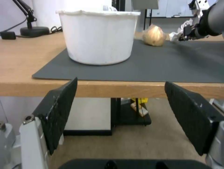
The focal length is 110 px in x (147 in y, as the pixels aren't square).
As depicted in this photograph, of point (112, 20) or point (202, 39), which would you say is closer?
point (112, 20)

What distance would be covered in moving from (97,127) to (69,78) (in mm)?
941

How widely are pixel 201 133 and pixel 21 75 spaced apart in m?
0.340

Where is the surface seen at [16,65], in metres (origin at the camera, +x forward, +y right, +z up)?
(0.312, -0.266, 0.041)

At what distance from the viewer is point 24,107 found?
3.348 feet

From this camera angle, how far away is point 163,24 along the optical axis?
2980 millimetres

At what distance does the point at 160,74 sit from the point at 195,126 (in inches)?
8.07

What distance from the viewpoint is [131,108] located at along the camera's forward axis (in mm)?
1358

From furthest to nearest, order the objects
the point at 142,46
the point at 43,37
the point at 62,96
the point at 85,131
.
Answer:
the point at 85,131 → the point at 43,37 → the point at 142,46 → the point at 62,96

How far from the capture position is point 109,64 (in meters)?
0.312

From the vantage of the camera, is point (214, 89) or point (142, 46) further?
point (142, 46)

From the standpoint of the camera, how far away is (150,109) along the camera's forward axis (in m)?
1.473

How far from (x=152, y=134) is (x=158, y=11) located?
7.861 ft

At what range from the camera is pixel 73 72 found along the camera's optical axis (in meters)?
0.275

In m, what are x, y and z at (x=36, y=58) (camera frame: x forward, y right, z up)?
(0.355, -0.238, 0.063)

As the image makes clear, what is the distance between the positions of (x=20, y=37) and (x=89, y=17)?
56.6cm

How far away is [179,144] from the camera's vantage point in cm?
107.9

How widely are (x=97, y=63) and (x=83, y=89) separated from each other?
0.243 feet

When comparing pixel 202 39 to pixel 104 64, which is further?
pixel 202 39

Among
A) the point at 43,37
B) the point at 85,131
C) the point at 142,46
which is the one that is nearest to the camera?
the point at 142,46

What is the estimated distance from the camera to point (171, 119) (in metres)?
1.341

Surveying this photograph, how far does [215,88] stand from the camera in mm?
248

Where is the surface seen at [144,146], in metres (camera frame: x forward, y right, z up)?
(1.064, 0.313, -0.432)
